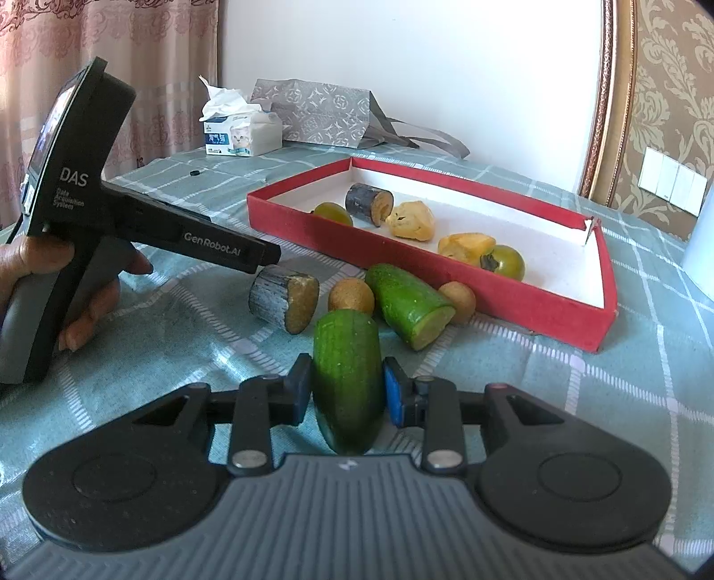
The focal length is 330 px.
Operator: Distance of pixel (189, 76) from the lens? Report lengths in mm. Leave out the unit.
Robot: 944
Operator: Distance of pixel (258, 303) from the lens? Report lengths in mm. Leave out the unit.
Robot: 191
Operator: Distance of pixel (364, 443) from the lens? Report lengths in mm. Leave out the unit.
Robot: 111
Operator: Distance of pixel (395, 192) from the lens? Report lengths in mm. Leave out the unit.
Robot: 401
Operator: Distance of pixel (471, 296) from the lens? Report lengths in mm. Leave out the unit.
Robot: 197
